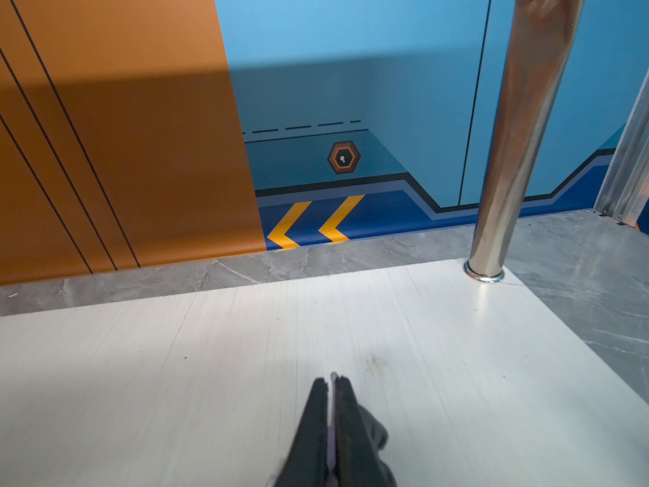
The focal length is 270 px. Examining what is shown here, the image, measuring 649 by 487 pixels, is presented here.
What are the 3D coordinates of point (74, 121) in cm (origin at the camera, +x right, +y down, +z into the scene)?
(-30.7, -14.0, 34.0)

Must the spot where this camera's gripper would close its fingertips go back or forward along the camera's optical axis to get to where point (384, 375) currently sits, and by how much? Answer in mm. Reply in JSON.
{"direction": "forward", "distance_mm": 65}

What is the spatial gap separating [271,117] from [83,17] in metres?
0.21

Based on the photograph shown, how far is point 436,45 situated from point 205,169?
0.34 m

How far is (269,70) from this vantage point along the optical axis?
332 millimetres

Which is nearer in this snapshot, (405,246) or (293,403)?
(293,403)

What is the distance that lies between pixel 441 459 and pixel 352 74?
1.198ft

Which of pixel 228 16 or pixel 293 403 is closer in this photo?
pixel 293 403

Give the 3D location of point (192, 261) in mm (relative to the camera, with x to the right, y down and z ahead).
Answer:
(-192, 25, 404)

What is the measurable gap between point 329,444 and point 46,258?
0.52 metres

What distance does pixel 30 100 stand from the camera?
326mm

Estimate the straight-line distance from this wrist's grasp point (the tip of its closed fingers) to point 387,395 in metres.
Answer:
0.07

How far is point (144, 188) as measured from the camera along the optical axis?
0.39 meters

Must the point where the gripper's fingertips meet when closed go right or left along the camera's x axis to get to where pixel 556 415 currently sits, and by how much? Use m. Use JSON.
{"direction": "right", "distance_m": 0.113}

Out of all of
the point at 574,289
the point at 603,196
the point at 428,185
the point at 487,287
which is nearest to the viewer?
the point at 487,287

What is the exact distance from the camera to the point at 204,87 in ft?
1.10

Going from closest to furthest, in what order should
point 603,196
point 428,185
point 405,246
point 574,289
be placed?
point 574,289 < point 405,246 < point 428,185 < point 603,196

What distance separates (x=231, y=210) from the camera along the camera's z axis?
0.41 m

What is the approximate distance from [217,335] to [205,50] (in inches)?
11.87

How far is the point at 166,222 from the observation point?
41.3 cm

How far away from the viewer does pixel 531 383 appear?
14.9cm

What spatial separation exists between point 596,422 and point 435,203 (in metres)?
0.34

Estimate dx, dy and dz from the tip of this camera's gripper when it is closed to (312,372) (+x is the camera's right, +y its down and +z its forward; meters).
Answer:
(-0.010, 0.024, 0.072)

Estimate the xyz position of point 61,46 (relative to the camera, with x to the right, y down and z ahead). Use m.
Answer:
(-0.290, -0.203, 0.304)

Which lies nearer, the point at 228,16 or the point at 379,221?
the point at 228,16

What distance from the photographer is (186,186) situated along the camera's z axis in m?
0.39

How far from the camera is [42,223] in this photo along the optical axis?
397 millimetres
